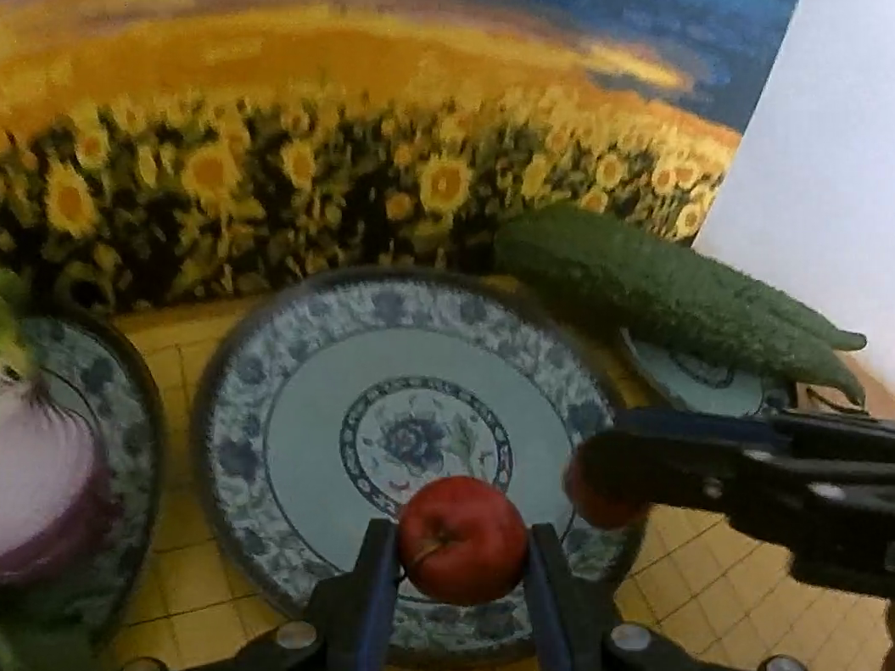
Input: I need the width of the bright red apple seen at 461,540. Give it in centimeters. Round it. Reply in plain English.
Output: For the bright red apple seen at 461,540, the width is 3 centimeters.
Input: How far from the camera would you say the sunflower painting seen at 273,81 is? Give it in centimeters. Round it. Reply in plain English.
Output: The z-distance from the camera to the sunflower painting seen at 273,81 is 17 centimeters.
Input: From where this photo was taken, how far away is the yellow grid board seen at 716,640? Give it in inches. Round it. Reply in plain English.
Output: Looking through the camera, the yellow grid board seen at 716,640 is about 7 inches away.
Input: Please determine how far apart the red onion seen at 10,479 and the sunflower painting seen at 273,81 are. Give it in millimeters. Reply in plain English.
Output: Going straight from the red onion seen at 10,479 to the sunflower painting seen at 273,81 covers 167 millimeters.
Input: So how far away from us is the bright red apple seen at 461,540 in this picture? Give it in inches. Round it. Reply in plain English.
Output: From where the picture was taken, the bright red apple seen at 461,540 is about 4 inches away.
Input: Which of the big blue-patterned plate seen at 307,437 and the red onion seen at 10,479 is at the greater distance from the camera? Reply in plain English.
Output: Out of the big blue-patterned plate seen at 307,437 and the red onion seen at 10,479, the one further from the camera is the big blue-patterned plate.
